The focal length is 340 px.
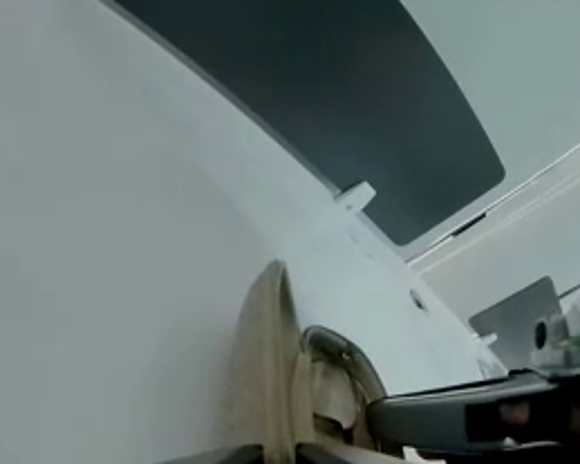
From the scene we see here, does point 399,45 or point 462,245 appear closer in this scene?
point 399,45

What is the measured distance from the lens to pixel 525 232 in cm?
96.4

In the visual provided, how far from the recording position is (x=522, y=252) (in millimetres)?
1026

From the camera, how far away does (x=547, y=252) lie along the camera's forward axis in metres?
1.040

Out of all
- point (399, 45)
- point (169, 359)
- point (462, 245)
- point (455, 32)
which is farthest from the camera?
point (462, 245)

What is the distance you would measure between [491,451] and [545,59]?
0.802 meters

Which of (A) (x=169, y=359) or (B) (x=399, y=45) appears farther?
(B) (x=399, y=45)

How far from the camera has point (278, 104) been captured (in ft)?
1.539

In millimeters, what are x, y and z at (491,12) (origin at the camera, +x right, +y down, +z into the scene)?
(375, -427, 547)

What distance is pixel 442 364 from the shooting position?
0.502m

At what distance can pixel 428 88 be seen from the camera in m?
0.450

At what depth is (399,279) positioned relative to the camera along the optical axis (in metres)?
0.581

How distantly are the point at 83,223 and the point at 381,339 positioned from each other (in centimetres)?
33.2

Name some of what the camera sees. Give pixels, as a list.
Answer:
- lid [272, 357]

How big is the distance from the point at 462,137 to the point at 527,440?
0.471 m

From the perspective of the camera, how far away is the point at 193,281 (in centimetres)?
21.6

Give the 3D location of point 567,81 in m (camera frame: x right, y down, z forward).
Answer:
(0.619, -0.360, 0.627)

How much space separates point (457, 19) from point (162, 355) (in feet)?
2.356
